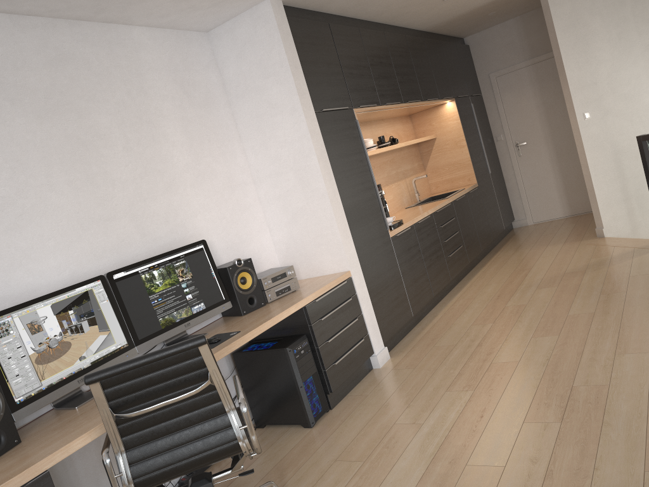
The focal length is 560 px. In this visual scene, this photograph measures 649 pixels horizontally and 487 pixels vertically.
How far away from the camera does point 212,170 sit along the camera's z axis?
3910 millimetres

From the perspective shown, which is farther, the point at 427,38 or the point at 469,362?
the point at 427,38

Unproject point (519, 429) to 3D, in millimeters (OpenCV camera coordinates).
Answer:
(942, 900, 2718)

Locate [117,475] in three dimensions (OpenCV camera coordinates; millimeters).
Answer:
(-804, 903, 2184)

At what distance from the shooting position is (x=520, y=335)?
3898mm

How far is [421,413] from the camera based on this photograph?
10.5ft

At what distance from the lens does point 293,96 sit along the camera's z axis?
3.91 m

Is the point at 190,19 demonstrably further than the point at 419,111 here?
No

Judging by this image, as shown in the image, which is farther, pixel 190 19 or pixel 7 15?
pixel 190 19

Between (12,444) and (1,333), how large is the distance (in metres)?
0.47

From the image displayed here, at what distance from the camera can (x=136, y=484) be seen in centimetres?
222

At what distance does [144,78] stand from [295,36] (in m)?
1.12

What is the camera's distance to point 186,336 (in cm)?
340

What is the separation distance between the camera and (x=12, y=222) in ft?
8.89

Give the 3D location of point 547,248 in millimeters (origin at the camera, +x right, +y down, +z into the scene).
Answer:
(2433, 59, 6137)

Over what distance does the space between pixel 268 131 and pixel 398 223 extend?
4.69 ft

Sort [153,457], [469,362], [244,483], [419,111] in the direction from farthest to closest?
[419,111]
[469,362]
[244,483]
[153,457]

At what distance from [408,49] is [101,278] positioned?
4.09 metres

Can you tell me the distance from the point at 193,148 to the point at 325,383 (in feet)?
5.87

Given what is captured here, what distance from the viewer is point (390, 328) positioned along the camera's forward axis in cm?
435

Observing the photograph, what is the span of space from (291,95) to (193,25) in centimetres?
83

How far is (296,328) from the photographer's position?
11.8 feet

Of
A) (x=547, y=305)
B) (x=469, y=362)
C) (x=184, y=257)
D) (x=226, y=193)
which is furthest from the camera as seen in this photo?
(x=547, y=305)
